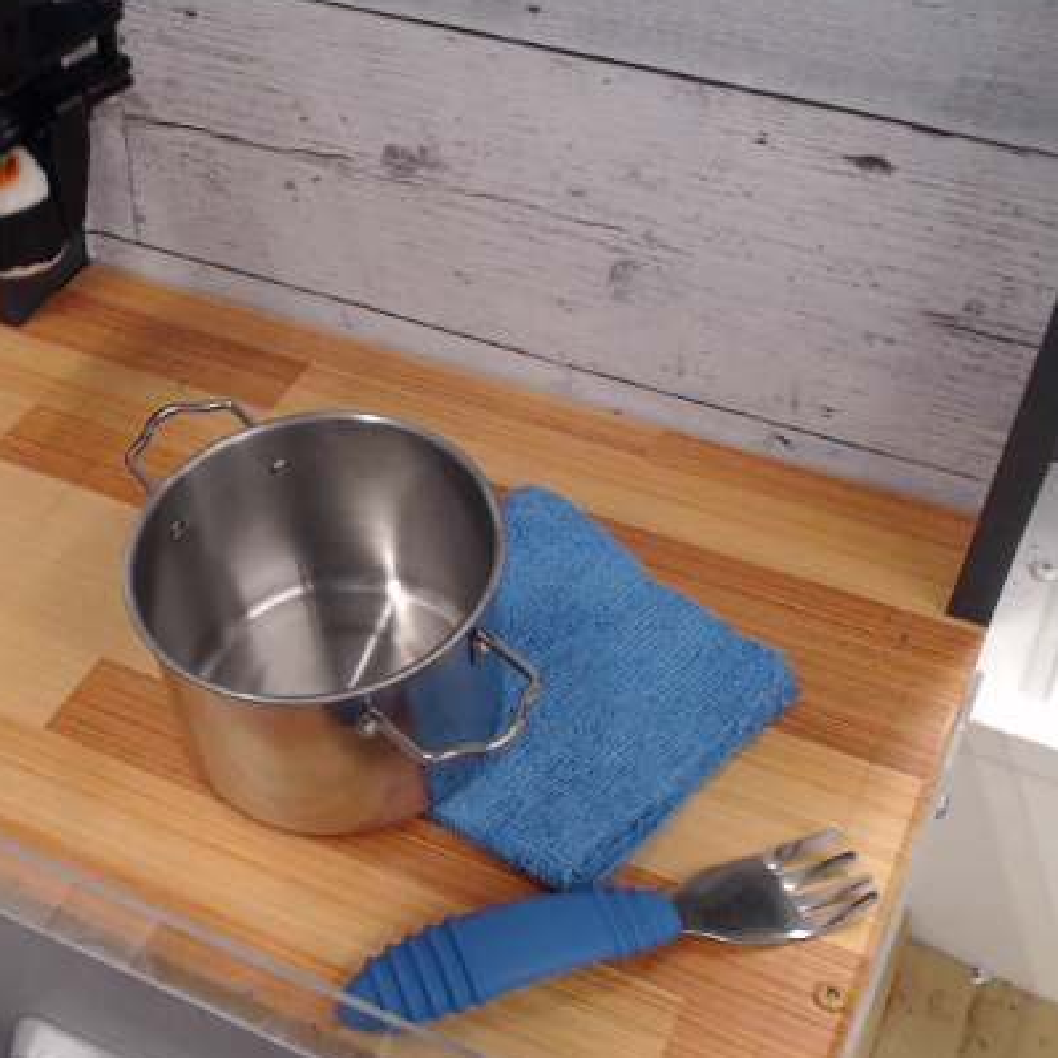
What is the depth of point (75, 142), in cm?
49.4
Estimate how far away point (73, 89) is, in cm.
48.6
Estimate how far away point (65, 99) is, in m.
0.483
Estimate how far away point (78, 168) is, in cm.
50.3
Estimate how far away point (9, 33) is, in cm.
45.4
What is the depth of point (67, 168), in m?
0.499
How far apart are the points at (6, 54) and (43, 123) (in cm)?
3.1
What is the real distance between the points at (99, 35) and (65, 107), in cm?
2.7
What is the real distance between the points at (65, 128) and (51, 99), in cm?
0.9
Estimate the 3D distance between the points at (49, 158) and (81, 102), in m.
0.023
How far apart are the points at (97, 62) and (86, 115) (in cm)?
2.1
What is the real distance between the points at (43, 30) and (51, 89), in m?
0.017
